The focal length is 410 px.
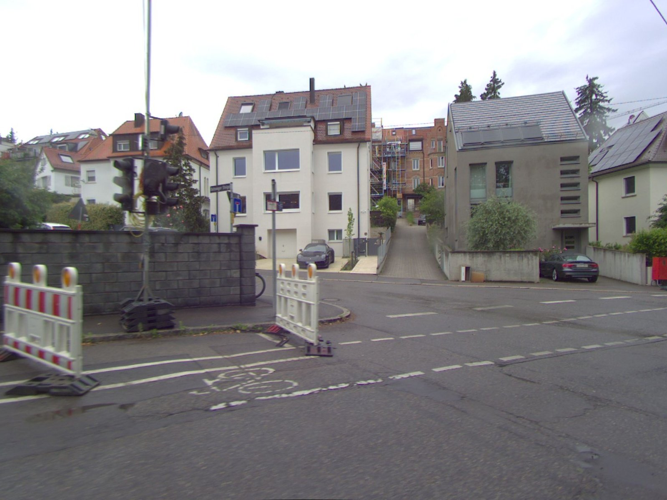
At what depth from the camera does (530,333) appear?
26.0 ft

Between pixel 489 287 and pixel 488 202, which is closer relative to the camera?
pixel 489 287

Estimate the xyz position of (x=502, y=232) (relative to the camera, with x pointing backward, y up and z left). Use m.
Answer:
(-24.36, 0.96, -9.73)

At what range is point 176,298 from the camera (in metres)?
9.26

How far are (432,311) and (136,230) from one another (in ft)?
23.0

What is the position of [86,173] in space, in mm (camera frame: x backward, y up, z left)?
(-40857, 7499, 25425)

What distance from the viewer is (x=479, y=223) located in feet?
80.2

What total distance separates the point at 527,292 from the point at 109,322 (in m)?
13.2

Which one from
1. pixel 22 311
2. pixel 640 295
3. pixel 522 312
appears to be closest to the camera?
pixel 22 311

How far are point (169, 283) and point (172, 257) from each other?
578mm

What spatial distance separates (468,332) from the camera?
7813mm

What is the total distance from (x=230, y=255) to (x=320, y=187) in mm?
22568

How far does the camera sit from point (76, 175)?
164ft

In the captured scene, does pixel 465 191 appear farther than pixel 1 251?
Yes

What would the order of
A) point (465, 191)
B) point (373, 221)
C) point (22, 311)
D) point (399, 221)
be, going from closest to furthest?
point (22, 311) < point (465, 191) < point (373, 221) < point (399, 221)

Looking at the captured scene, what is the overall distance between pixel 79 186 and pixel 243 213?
68.0 feet

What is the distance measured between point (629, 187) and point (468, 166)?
1405cm

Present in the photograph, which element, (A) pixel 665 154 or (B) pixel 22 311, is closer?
(B) pixel 22 311

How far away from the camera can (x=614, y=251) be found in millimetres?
21910

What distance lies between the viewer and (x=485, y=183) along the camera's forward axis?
28427mm

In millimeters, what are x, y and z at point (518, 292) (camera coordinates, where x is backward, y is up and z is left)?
(-14409, -1412, -6301)

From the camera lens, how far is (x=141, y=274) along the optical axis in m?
7.35

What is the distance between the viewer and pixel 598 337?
25.6ft
